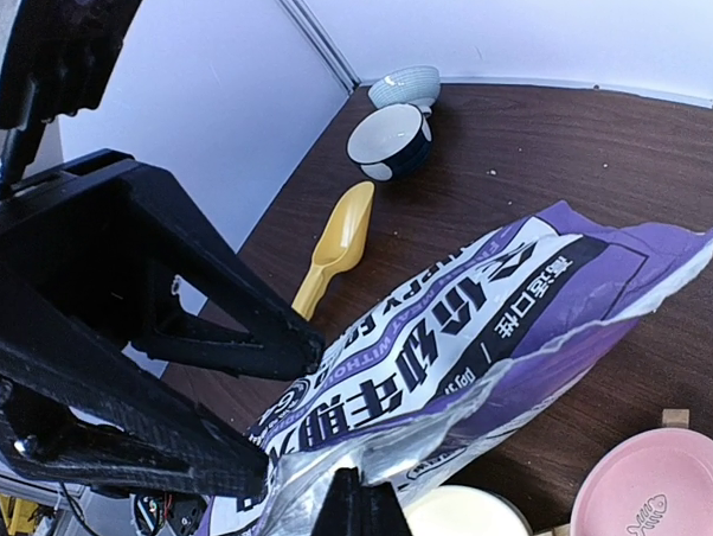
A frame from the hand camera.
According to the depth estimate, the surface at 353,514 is 70 mm from the camera.
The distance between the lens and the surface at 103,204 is 102 mm.
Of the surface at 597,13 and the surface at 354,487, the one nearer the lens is the surface at 354,487.
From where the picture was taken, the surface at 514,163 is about 452 mm away.
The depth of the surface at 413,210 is 497 mm.
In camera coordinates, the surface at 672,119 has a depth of 357 mm.
